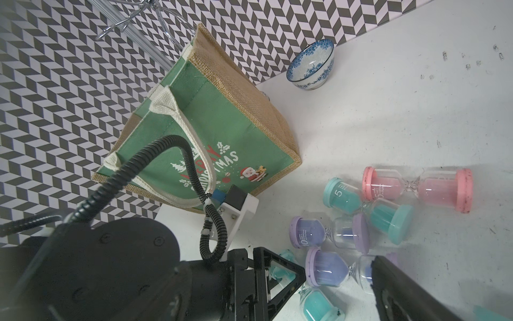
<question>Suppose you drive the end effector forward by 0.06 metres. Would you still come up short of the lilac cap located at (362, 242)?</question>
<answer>yes</answer>
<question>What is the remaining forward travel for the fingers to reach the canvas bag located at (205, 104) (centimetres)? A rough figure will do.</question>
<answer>19 centimetres or so.</answer>
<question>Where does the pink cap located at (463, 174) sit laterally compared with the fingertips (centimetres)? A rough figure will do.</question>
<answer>20 centimetres to the right, approximately.</answer>
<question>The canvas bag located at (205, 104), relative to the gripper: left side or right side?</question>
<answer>Left.</answer>
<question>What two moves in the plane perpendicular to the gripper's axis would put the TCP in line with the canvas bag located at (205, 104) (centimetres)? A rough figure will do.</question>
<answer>Go 9 centimetres to the left and 5 centimetres up.</answer>
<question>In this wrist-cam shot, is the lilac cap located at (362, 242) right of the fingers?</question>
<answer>yes</answer>
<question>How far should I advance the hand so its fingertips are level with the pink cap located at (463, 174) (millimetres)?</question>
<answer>Close to 100 millimetres.</answer>
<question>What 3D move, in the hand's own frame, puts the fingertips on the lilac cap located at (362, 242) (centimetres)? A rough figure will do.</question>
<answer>Measured from the fingertips in gripper coordinates, the lilac cap located at (362, 242) lies 11 centimetres to the right, 8 centimetres down and 9 centimetres forward.</answer>
